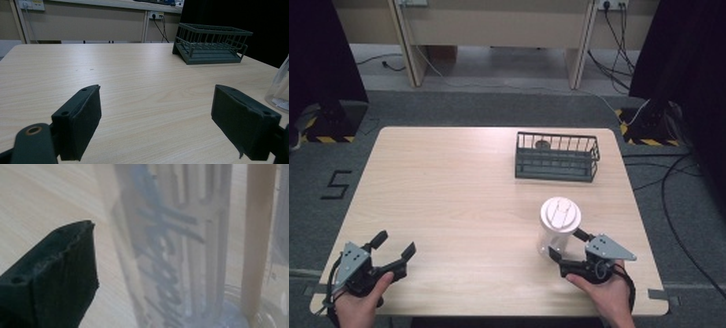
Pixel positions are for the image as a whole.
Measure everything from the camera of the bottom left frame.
camera-nearest of the spot at pixel (34,231) and the spot at pixel (35,174) - the spot at pixel (34,231)
camera-to-spot at pixel (87,176) distance - 31.5 centimetres
estimated depth of the spot at pixel (83,212) - 26.6 centimetres
farther of the spot at pixel (3,231) and the spot at pixel (122,327) - the spot at pixel (3,231)
the spot at pixel (55,223) depth from viewpoint - 25.9 centimetres
